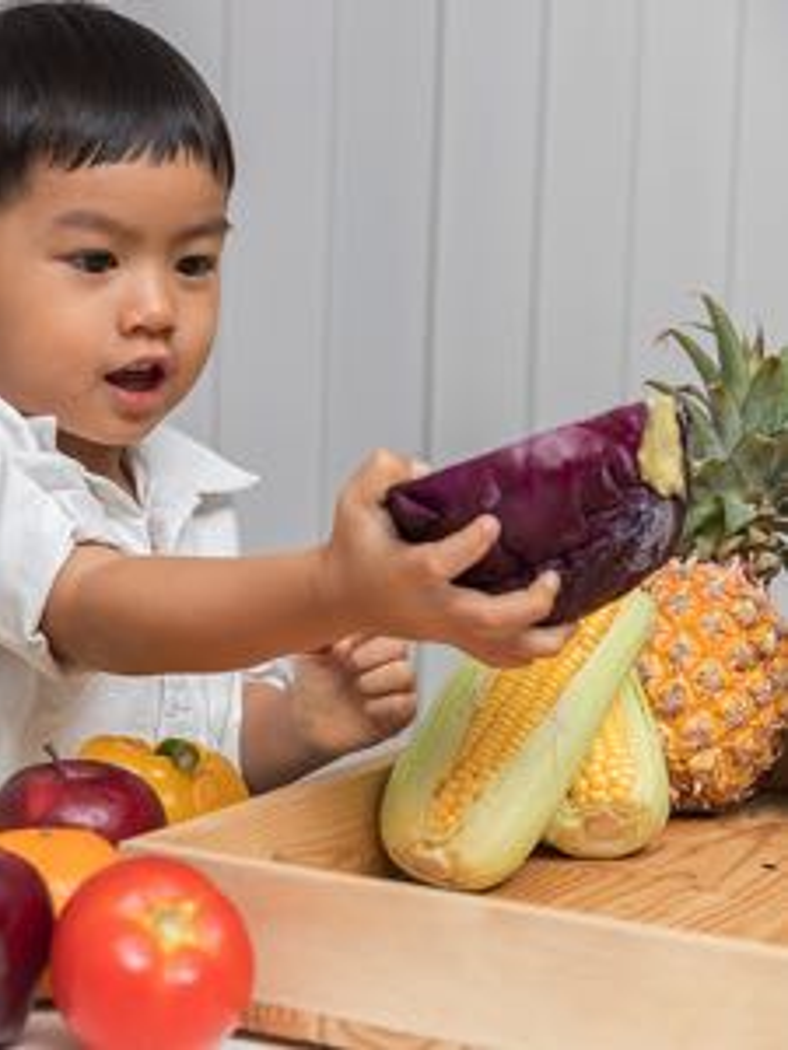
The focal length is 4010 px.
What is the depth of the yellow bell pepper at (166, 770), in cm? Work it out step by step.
Edge pixels: (77, 751), (247, 794)
Physical span ≈ 7.8 cm
Span in the image = √((247 - 77)² + (794 - 751)²) = 175 px
Distance = focal length × physical span / span in the image = 4010 × 7.8 / 175 = 178.7 cm
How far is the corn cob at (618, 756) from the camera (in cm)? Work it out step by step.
Edge pixels: (639, 675), (552, 848)
Physical span ≈ 8.6 cm
Span in the image = √((639 - 552)² + (848 - 675)²) = 194 px
Distance = focal length × physical span / span in the image = 4010 × 8.6 / 194 = 177.8 cm
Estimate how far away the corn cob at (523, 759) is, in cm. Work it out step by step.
Edge pixels: (637, 589), (637, 851)
Physical span ≈ 11.2 cm
Span in the image = 851 - 589 = 262 px
Distance = focal length × physical span / span in the image = 4010 × 11.2 / 262 = 171.4 cm
